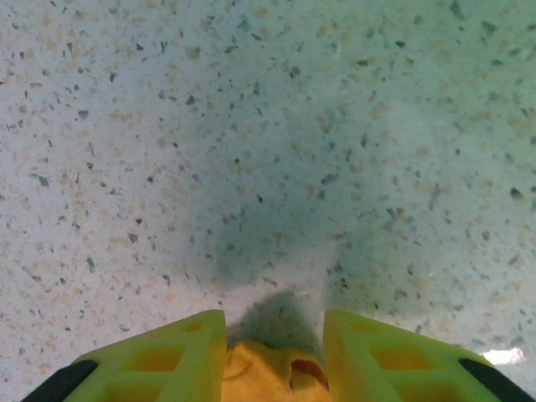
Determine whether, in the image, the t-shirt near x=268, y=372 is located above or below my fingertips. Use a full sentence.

The t-shirt near x=268, y=372 appears below the fingertips in the image.

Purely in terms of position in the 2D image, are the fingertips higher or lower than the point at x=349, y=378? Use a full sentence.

The fingertips are higher in the 2D image.

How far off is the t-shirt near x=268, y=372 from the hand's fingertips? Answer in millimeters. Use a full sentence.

The t-shirt near x=268, y=372 is located 18mm from the end effector's fingertips.

